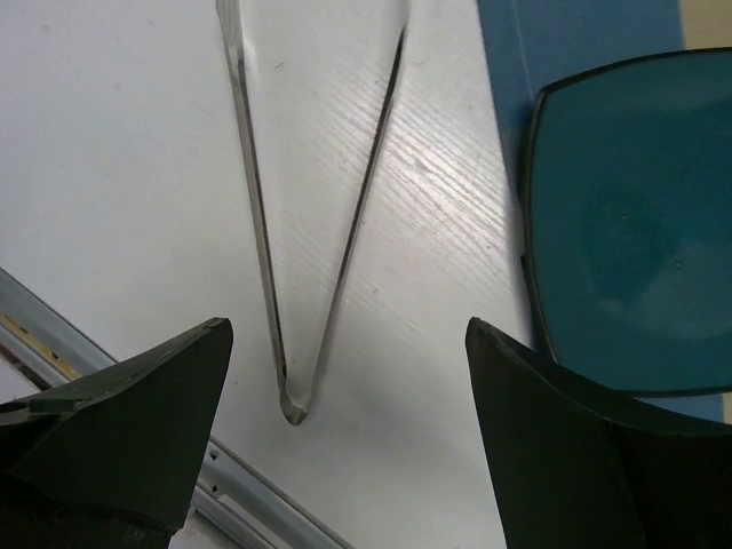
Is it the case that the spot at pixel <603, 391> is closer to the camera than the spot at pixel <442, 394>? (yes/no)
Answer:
yes
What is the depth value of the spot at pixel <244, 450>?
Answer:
about 278 mm
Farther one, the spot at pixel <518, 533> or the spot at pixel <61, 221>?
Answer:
the spot at pixel <61, 221>
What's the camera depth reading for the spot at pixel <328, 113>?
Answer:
about 264 mm
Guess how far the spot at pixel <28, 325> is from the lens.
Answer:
about 278 mm
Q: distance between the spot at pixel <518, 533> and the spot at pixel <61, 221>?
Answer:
about 297 mm
